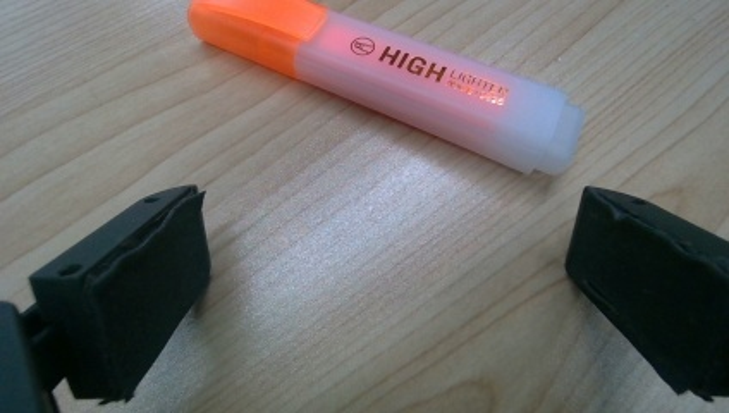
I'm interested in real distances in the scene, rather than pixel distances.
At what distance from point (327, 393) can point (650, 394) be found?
74 millimetres

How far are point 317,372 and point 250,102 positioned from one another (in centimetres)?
8.0

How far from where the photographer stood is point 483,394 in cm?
8.5

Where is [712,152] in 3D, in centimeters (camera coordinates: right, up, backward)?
(10.4, 1.6, -11.0)

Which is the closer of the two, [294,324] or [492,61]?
[294,324]

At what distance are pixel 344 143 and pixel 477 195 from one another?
0.134 ft

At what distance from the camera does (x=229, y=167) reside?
0.349 feet

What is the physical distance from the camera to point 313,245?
98 millimetres

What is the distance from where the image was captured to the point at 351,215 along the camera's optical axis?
10.1 cm

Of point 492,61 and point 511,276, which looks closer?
point 511,276

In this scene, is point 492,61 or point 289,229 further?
point 492,61

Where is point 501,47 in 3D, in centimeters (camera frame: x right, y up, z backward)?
(4.7, 5.4, -12.6)

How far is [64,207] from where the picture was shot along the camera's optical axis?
0.101m

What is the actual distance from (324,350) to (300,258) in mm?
23

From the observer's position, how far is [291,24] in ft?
0.356

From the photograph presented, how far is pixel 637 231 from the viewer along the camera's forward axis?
67 mm

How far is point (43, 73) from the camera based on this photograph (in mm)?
119
